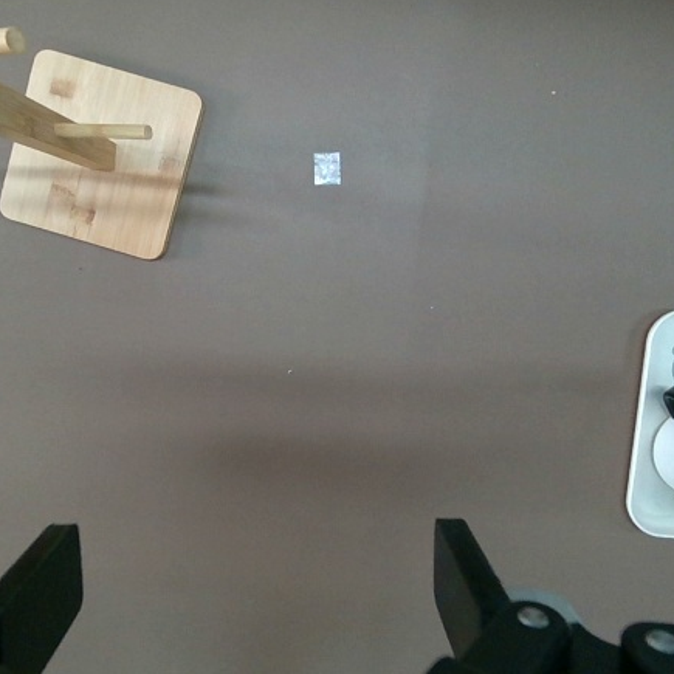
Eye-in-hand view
- In the direction the gripper is pointing, how far off is the small scrap at 329,168?
- 40.5 cm
- How far sideways must you move the gripper to be aligned with the small scrap at 329,168?
- 3.7 cm to the right
- In the gripper's frame of reference, is the small scrap at 329,168 up or down from the jaws' axis, and how much?
- 15.7 cm up
